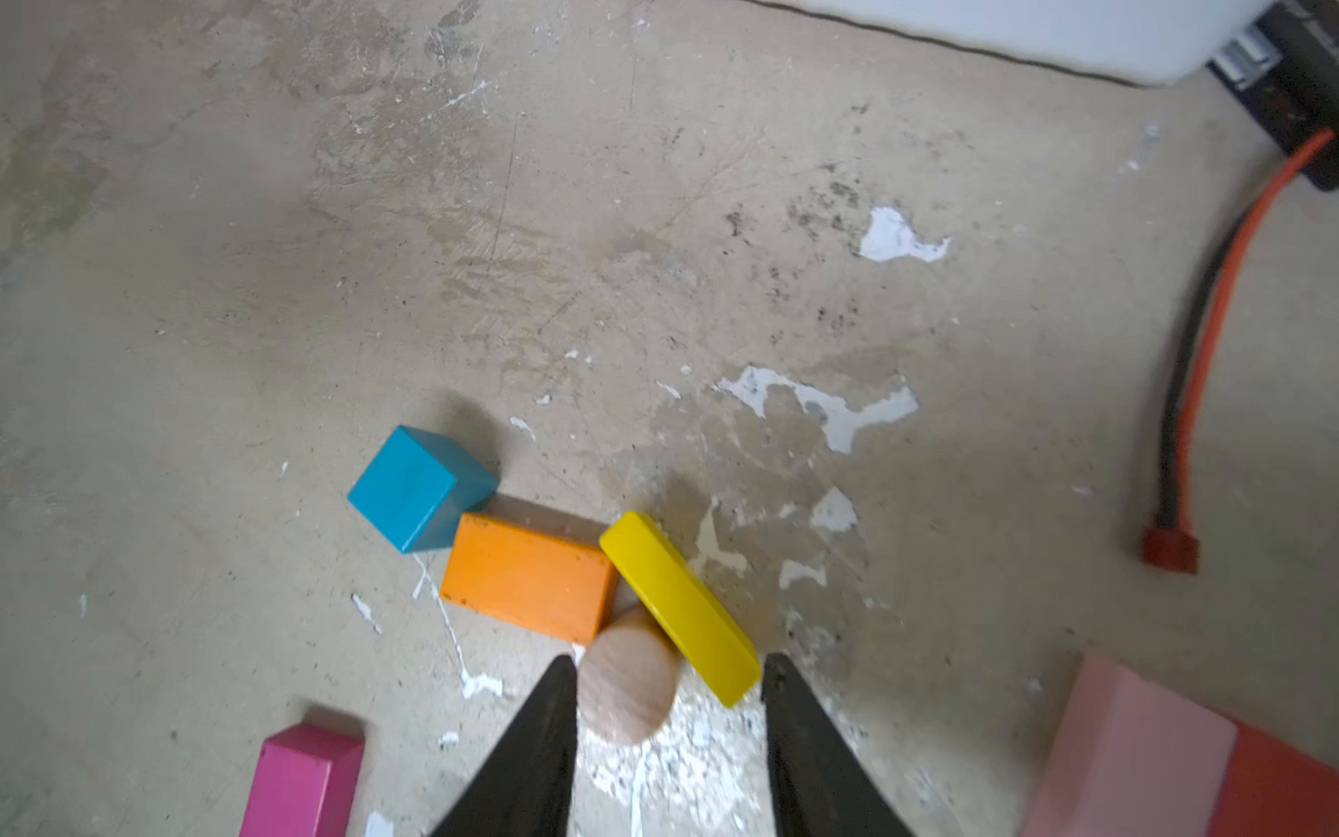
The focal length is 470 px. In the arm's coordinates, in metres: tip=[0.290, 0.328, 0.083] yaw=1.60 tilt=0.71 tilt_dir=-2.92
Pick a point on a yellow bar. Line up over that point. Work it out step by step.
Yellow bar: pixel (677, 605)
Spot straight below the gripper: (687, 638)
Error right in the picture ≈ -0.003 m
Error up in the picture ≈ 0.008 m
Picture right, in the arm's axes = (cos(yaw), sin(yaw)) = (cos(1.60), sin(1.60)) = (-0.029, 1.000)
Picture up, in the arm's axes = (-sin(yaw), cos(yaw)) = (-1.000, -0.029)
Move = error right · picture right + error up · picture up = -0.003 · (-0.029, 1.000) + 0.008 · (-1.000, -0.029) = (-0.008, -0.003) m
Goal = tip + move = (0.290, 0.328) + (-0.008, -0.003) = (0.282, 0.325) m
Distance to move = √((-0.008)² + (-0.003)²) = 0.009 m
Lined up to begin with (within 0.02 m)? 0.009 < 0.02, so yes
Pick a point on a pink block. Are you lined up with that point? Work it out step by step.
Pink block: pixel (1130, 747)
Spot straight below the gripper: (687, 638)
Error right in the picture ≈ 0.118 m
Error up in the picture ≈ -0.024 m
Picture right, in the arm's axes = (cos(yaw), sin(yaw)) = (cos(1.60), sin(1.60)) = (-0.029, 1.000)
Picture up, in the arm's axes = (-sin(yaw), cos(yaw)) = (-1.000, -0.029)
Move = error right · picture right + error up · picture up = 0.118 · (-0.029, 1.000) + (-0.024) · (-1.000, -0.029) = (0.021, 0.119) m
Goal = tip + move = (0.290, 0.328) + (0.021, 0.119) = (0.311, 0.447) m
Distance to move = √(0.021² + 0.119²) = 0.121 m
Lined up (within 0.02 m)? 0.121 ≥ 0.02, so no
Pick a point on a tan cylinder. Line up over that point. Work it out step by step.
Tan cylinder: pixel (626, 689)
Spot straight below the gripper: (687, 638)
Error right in the picture ≈ -0.017 m
Error up in the picture ≈ -0.013 m
Picture right, in the arm's axes = (cos(yaw), sin(yaw)) = (cos(1.60), sin(1.60)) = (-0.029, 1.000)
Picture up, in the arm's axes = (-sin(yaw), cos(yaw)) = (-1.000, -0.029)
Move = error right · picture right + error up · picture up = -0.017 · (-0.029, 1.000) + (-0.013) · (-1.000, -0.029) = (0.013, -0.017) m
Goal = tip + move = (0.290, 0.328) + (0.013, -0.017) = (0.303, 0.311) m
Distance to move = √(0.013² + (-0.017)²) = 0.021 m
Lined up to begin with (within 0.02 m)? 0.021 ≥ 0.02, so no
